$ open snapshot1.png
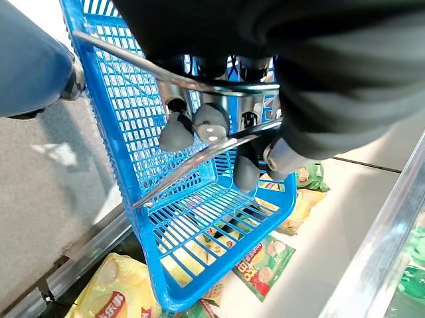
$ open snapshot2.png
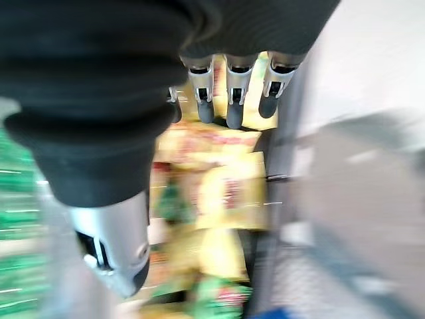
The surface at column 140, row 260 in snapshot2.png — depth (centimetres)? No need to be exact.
9 cm
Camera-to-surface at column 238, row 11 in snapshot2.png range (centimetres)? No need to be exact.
6 cm
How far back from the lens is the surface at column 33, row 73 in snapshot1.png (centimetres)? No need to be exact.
16 cm
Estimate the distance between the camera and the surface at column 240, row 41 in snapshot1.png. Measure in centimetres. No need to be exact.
7 cm
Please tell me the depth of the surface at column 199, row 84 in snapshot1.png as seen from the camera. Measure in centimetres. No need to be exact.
10 cm
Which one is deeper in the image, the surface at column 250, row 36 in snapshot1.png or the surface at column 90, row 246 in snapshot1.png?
the surface at column 90, row 246 in snapshot1.png
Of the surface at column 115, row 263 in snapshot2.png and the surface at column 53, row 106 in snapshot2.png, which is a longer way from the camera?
the surface at column 115, row 263 in snapshot2.png
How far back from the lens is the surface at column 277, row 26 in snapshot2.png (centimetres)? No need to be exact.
7 cm
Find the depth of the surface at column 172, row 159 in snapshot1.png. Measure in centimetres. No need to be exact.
43 cm
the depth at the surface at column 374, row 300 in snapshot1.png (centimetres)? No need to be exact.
22 cm
